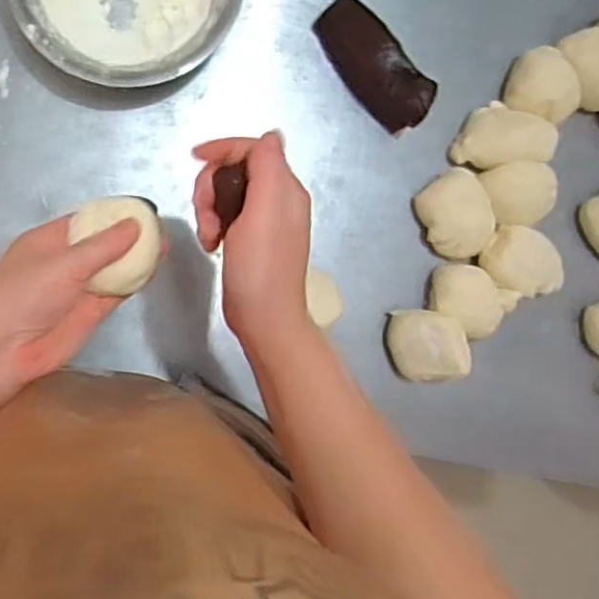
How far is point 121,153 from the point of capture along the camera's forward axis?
0.569 meters

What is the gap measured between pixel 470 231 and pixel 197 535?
0.439m

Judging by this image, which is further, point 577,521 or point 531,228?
point 577,521

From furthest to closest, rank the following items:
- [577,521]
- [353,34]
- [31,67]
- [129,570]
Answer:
[577,521] > [353,34] > [31,67] > [129,570]

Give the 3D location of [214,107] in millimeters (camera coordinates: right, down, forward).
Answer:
(-79, -173, 593)

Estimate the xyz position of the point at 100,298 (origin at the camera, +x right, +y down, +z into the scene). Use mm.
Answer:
(-130, -1, 420)

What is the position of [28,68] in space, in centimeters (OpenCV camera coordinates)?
(-23.8, -20.4, 54.7)

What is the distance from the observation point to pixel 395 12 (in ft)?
2.073

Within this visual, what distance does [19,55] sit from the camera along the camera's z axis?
1.782 feet

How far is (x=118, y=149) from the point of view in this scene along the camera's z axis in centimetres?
56.8

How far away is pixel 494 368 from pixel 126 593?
0.486 metres

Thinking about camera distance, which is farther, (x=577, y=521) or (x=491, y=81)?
(x=577, y=521)

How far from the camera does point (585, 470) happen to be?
2.281ft

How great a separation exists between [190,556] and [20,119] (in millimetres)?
445

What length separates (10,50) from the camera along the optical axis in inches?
21.23

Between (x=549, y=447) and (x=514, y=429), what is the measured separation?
40 mm

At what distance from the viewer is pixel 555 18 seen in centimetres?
68.3

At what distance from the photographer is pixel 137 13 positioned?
1.854 feet

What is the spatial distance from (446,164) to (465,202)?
0.052m

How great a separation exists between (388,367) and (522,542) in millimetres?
1320

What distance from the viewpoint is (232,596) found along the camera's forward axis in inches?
8.95

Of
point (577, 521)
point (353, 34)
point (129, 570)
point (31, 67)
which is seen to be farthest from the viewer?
point (577, 521)

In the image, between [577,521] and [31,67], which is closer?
[31,67]
